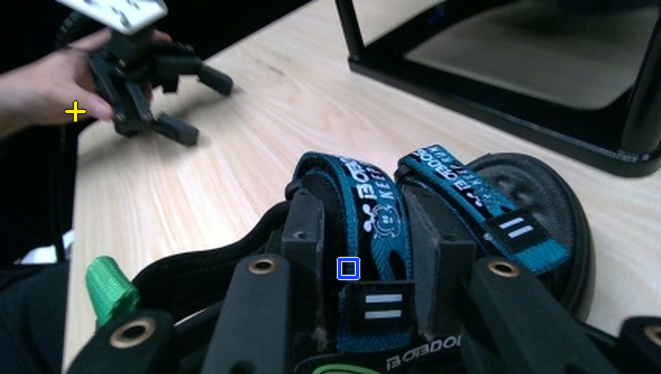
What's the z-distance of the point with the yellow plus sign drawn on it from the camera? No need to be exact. approximately 33 centimeters
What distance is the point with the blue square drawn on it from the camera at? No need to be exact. approximately 8 centimeters
